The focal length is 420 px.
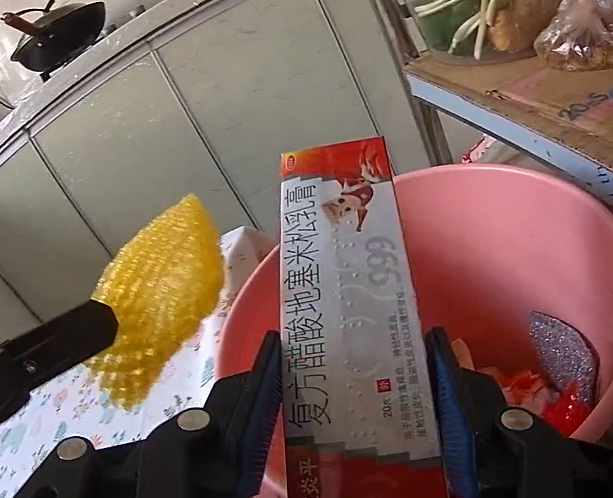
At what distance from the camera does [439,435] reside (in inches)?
3.65

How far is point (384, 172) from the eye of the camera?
0.139 metres

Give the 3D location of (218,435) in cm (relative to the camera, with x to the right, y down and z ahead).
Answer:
(-1.9, 3.9, 8.0)

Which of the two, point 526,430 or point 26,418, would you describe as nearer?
point 526,430

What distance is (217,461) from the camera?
75 mm

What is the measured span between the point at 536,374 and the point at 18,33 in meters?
1.826

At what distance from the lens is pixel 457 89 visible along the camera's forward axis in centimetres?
38.5

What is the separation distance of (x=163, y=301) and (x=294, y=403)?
0.063 m

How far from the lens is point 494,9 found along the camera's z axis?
0.332 meters

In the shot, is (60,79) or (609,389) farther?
(60,79)

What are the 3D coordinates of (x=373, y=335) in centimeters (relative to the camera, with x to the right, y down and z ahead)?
(1.8, 2.3, 11.1)

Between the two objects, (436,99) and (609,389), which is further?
(436,99)

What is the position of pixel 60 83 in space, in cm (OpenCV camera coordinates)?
(-59.9, -38.0, 82.8)

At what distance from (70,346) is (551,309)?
29.0 centimetres

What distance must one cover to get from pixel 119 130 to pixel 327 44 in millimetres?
539

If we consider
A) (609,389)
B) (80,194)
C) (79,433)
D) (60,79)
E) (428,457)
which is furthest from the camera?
(80,194)

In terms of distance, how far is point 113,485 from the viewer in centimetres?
7.0

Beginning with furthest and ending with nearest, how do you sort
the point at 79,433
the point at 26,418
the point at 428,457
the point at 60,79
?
the point at 60,79, the point at 26,418, the point at 79,433, the point at 428,457

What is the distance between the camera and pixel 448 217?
0.279 meters

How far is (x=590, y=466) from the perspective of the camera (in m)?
0.063

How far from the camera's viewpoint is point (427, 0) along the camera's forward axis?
39.1 centimetres

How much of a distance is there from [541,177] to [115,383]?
9.36 inches

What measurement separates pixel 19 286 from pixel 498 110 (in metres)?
1.305
